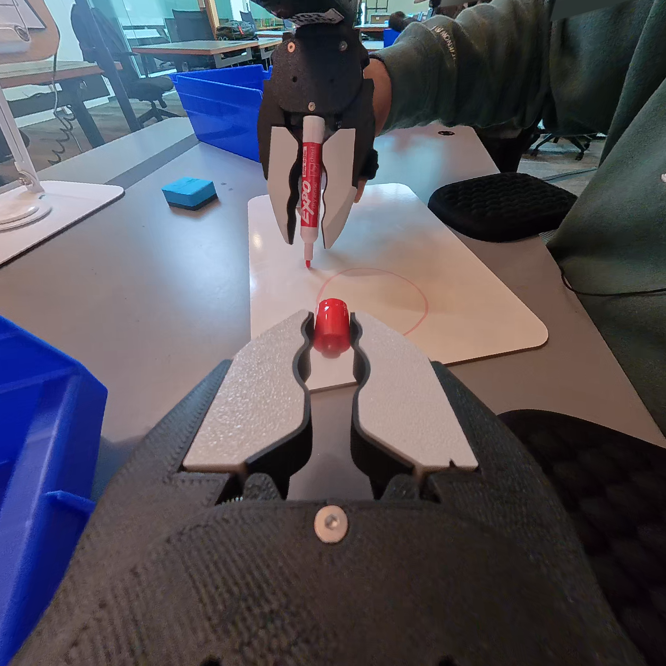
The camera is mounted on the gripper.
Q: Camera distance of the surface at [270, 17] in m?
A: 4.597 meters
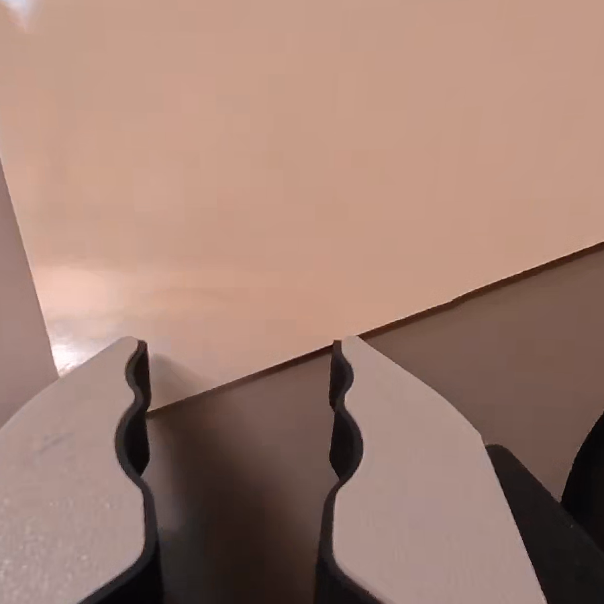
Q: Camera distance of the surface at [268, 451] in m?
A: 0.140 meters
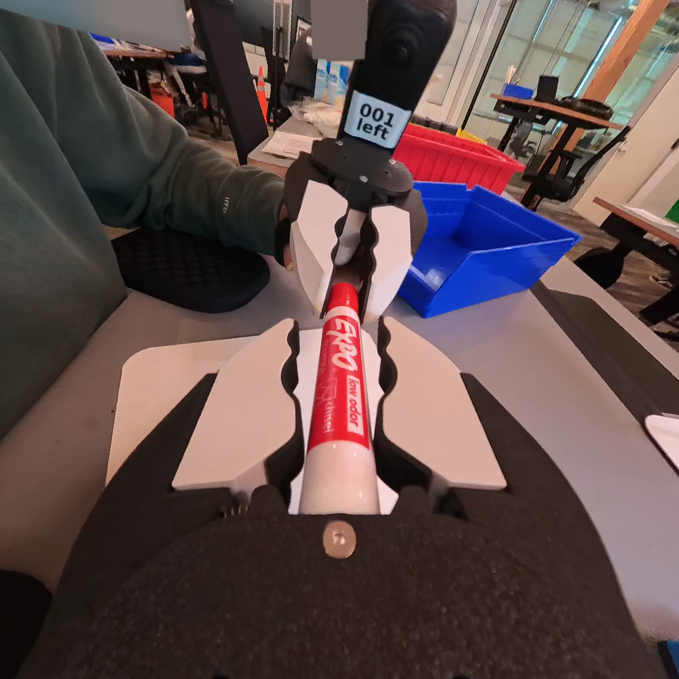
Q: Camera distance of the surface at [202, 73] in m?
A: 3.261 meters
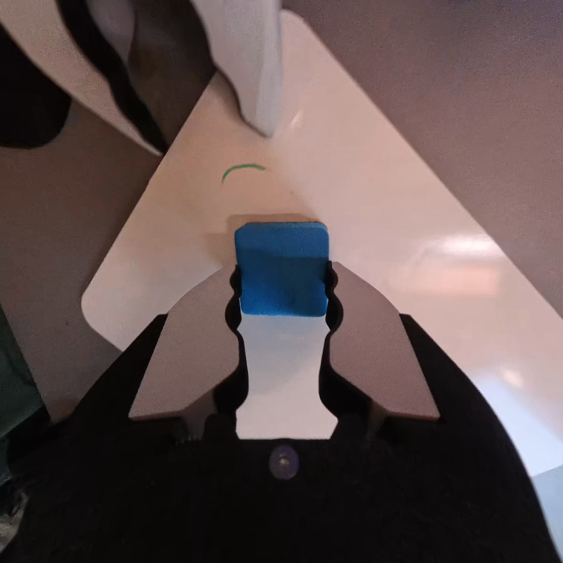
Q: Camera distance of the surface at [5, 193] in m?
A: 0.173 meters
